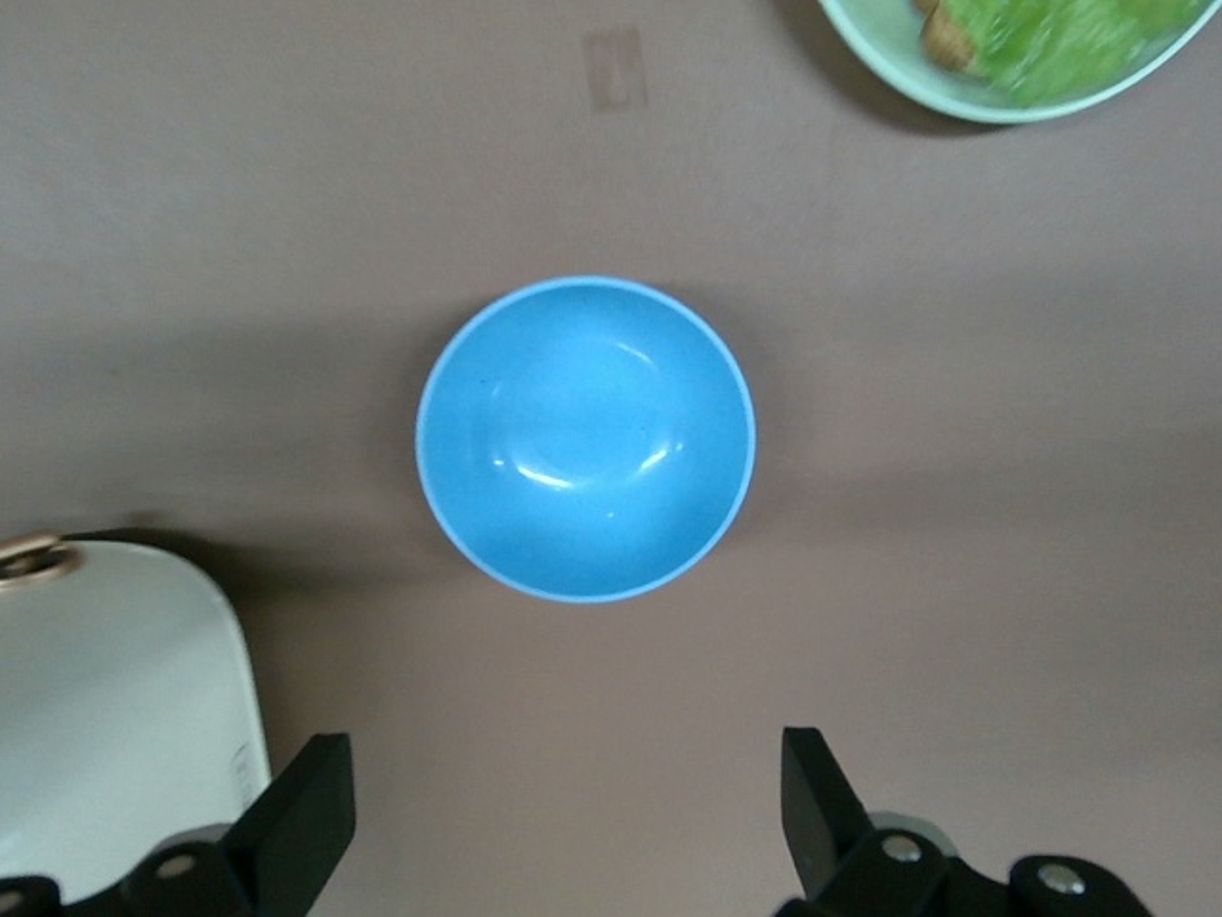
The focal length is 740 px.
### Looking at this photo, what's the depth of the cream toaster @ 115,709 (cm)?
Approx. 26.7 cm.

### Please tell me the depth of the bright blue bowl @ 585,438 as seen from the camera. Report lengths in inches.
Approx. 13.1 in.

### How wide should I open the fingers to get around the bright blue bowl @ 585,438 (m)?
Approx. 0.135 m.

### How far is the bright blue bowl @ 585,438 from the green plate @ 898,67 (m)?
Approx. 0.197 m.

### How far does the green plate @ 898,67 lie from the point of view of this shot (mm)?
Approx. 290 mm.

